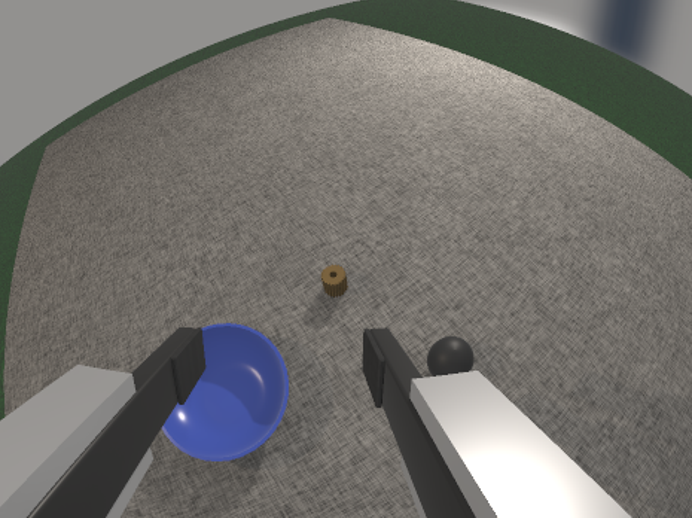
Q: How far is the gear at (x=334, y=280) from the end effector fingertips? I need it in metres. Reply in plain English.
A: Right now, the gear at (x=334, y=280) is 0.193 m from the gripper tips.
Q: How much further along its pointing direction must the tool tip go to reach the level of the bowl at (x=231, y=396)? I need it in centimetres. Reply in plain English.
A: For the fingertips to be even with the bowl at (x=231, y=396), the arm must advance 14.1 cm.
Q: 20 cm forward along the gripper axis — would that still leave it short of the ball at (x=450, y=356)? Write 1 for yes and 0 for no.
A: 0
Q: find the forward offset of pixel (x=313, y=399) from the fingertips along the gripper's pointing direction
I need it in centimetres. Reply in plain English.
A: The approach-axis offset between the TCP and pixel (x=313, y=399) is 13.2 cm.
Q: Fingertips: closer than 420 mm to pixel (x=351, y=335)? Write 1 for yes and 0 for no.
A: 1
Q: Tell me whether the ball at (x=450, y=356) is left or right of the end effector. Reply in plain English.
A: The ball at (x=450, y=356) lies to the gripper's right.
